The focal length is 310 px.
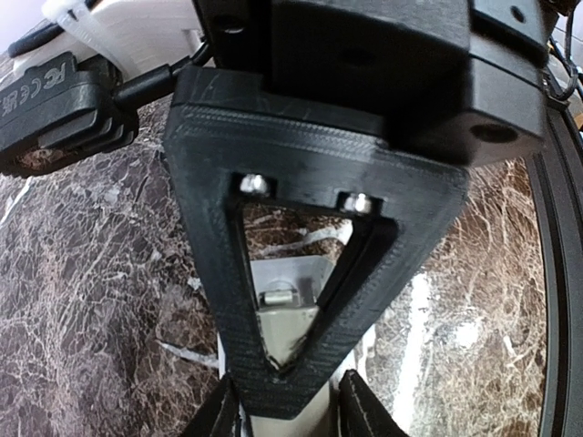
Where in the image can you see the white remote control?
[291, 273]

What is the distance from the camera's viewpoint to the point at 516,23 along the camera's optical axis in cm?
3.1

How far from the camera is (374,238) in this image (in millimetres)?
68

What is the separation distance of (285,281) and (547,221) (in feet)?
0.536

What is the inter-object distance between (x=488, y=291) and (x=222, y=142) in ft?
0.455

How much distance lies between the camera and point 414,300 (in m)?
0.126

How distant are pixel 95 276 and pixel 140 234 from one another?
32mm

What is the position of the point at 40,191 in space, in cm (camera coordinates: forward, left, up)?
(16.4, 16.2, 1.9)

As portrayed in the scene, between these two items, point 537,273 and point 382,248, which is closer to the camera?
point 382,248

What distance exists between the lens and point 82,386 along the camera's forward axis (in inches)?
4.23

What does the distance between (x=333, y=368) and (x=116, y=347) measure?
100 mm

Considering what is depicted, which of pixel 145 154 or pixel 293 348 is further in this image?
pixel 145 154

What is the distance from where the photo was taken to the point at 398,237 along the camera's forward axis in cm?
6.2

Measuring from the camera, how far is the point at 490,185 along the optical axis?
15.6 cm

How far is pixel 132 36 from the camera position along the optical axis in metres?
0.071

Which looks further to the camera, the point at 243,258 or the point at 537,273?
the point at 537,273

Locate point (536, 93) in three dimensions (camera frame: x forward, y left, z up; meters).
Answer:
(0.036, -0.041, 0.020)

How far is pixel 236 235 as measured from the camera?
6.5 cm
